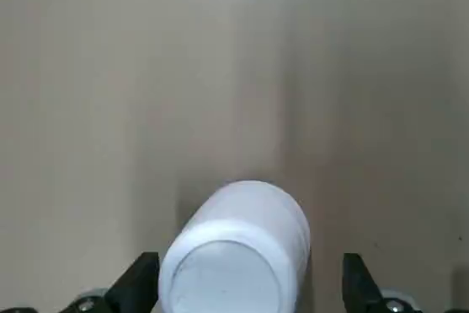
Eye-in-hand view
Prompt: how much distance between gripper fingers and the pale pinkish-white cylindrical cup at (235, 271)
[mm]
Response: Roughly 31 mm.

